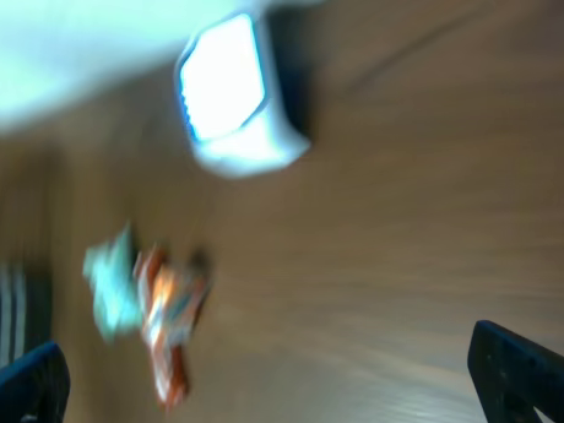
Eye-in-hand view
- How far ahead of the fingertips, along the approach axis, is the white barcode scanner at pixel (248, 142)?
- 270 mm.
